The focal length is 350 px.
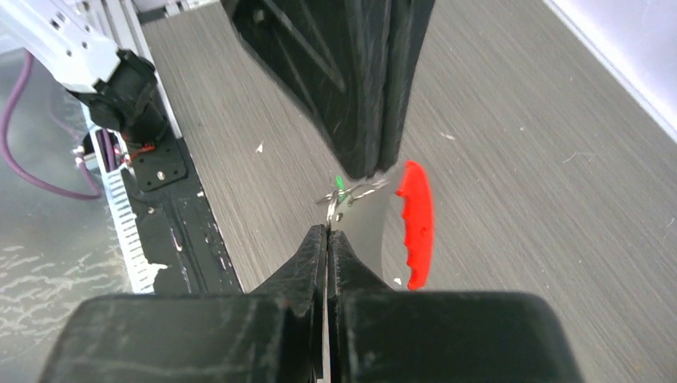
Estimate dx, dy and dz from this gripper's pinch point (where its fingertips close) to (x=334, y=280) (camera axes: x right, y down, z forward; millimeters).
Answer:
(3, 4, -60)

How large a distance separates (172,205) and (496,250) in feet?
1.521

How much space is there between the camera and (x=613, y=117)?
56.3 cm

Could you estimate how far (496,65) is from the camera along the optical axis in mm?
594

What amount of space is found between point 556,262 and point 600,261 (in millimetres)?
64

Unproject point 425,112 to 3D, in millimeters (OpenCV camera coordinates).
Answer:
(148, -135, 557)

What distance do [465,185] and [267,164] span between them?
0.298 m

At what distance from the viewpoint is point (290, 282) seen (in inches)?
3.45

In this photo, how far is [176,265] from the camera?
461mm

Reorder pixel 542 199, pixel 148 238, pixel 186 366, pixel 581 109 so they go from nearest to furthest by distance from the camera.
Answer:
pixel 186 366
pixel 148 238
pixel 542 199
pixel 581 109

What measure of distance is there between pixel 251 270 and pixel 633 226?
0.551 metres

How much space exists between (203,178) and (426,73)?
0.401m

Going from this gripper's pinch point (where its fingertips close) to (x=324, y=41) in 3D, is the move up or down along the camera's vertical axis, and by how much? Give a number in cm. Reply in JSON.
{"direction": "up", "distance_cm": 6.9}

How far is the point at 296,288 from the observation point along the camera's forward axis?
8.3cm

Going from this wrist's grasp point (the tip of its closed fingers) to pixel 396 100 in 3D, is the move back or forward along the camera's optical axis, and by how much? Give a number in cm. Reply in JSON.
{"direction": "back", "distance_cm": 2.2}

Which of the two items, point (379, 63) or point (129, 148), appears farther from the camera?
point (129, 148)

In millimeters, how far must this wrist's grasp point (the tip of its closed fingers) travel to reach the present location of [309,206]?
349

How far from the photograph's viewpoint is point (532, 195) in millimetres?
511

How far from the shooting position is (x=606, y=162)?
0.533 m

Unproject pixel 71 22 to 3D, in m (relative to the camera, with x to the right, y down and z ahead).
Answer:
(-0.269, -0.177, 0.349)

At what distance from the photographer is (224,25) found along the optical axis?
611mm

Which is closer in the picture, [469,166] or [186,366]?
[186,366]

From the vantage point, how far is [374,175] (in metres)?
0.150

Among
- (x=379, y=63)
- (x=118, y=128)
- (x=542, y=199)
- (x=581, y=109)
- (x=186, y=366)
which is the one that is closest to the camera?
(x=186, y=366)

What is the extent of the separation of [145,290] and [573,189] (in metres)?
0.626

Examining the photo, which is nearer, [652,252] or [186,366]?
[186,366]

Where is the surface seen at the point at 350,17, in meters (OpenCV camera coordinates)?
(0.005, -0.052, 0.099)
